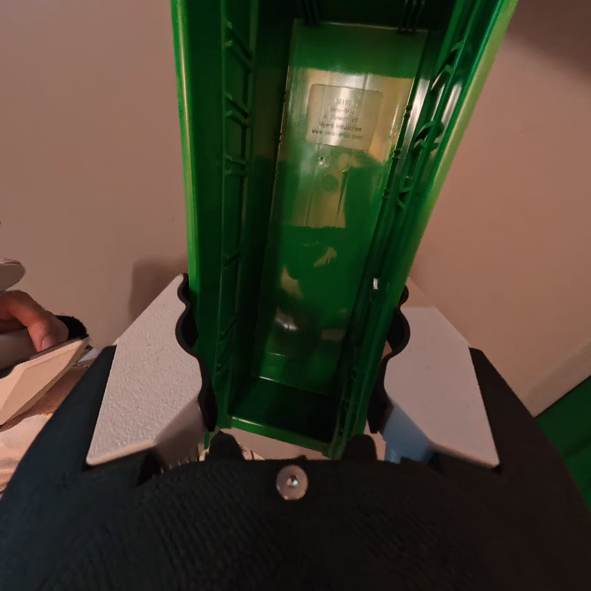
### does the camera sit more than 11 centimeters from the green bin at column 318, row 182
yep

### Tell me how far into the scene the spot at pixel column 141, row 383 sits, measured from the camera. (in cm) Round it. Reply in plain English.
The spot at pixel column 141, row 383 lies at roughly 7 centimeters from the camera.

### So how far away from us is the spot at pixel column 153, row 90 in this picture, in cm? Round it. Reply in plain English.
From the viewpoint of this photo, the spot at pixel column 153, row 90 is 26 centimeters away.

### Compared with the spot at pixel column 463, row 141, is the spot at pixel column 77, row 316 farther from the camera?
yep

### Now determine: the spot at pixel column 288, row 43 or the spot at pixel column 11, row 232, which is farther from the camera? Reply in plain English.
In this photo, of the spot at pixel column 288, row 43 and the spot at pixel column 11, row 232, the more distant one is the spot at pixel column 11, row 232.

